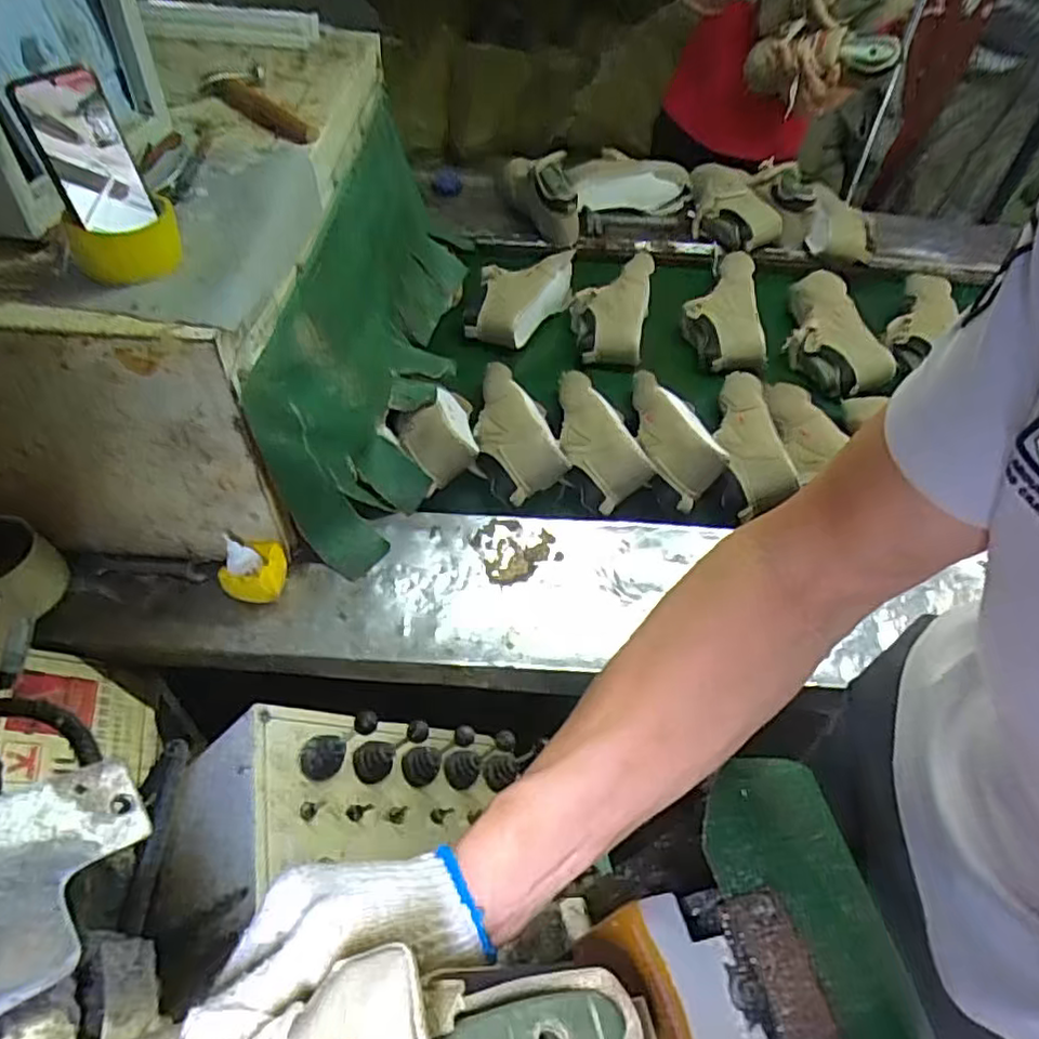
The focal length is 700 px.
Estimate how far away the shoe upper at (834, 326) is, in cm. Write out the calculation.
Edges: (799, 279), (874, 392)
True size ≈ 24.5 cm
Size in the image = √((874 - 799)² + (392 - 279)²) = 136 px
Depth = focal length · true size / size in the image = 700 · 24.5 / 136 = 126.1 cm
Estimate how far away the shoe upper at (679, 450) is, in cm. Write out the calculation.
Edges: (636, 371), (707, 489)
True size ≈ 21.1 cm
Size in the image = √((707 - 636)² + (489 - 371)²) = 138 px
Depth = focal length · true size / size in the image = 700 · 21.1 / 138 = 107.0 cm
